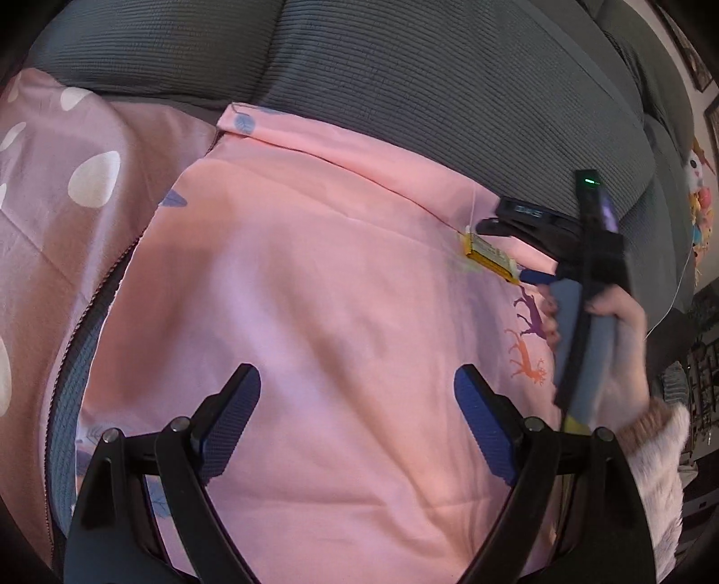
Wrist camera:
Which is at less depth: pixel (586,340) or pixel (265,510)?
pixel (265,510)
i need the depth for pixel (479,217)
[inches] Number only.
12.7
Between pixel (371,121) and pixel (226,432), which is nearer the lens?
pixel (226,432)
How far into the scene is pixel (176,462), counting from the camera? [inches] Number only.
2.0
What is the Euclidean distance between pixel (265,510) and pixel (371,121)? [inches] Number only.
14.7
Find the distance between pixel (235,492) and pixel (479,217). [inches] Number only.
14.7
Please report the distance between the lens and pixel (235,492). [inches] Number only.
4.5
